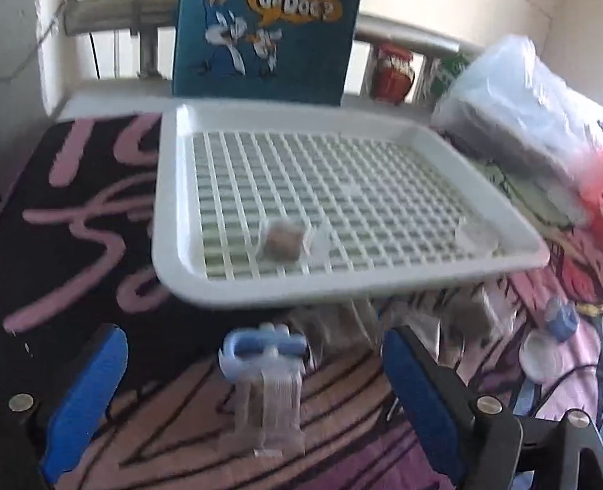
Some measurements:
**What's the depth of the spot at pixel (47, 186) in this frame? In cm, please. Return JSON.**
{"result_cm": 24.1}

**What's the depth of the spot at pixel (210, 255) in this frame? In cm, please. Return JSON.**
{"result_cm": 21.6}

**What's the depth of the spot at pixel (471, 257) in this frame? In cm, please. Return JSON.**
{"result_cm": 27.3}

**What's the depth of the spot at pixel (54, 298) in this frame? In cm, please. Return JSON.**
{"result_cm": 17.3}

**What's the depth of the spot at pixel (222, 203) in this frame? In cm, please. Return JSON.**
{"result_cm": 25.7}

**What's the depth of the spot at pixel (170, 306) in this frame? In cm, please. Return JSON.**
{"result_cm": 19.4}

